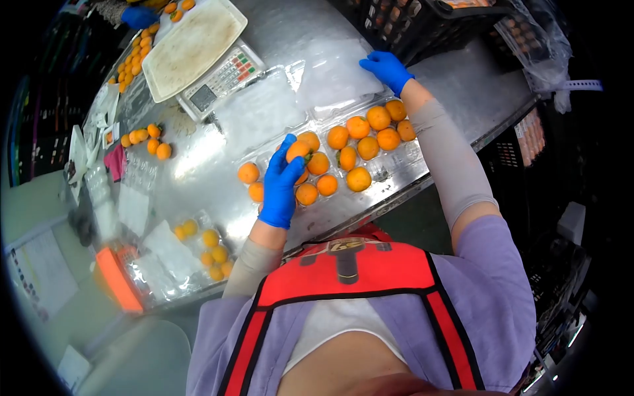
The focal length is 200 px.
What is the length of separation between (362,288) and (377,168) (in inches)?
13.21

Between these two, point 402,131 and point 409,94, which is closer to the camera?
point 409,94

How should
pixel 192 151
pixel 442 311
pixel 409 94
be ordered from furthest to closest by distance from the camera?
pixel 192 151
pixel 409 94
pixel 442 311

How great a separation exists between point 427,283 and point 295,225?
0.374 meters

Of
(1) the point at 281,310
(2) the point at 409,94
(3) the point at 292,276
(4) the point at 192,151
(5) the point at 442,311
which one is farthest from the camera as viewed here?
(4) the point at 192,151

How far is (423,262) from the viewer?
221mm

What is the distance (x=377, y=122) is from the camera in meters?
0.410

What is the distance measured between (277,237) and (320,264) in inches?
4.95

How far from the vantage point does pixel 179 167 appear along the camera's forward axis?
0.518 meters

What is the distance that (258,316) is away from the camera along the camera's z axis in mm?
202

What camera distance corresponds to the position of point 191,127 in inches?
19.11

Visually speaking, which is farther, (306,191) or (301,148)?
(306,191)

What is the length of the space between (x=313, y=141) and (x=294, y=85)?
145 mm

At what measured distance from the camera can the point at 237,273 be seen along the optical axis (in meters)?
0.351

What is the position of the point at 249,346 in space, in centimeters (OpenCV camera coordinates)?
(-6.4, 16.3, 16.7)

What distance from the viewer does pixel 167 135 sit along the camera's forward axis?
0.494 metres

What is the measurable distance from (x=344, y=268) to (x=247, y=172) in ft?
1.062

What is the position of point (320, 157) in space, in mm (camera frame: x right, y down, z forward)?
(25, -84, 453)

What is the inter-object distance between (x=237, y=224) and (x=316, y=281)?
370 mm

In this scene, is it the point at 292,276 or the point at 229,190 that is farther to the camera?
the point at 229,190

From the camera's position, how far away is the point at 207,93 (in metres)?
0.417

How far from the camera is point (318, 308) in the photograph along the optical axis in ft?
0.669

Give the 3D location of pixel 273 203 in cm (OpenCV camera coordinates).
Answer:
(-6.0, 1.5, 34.3)
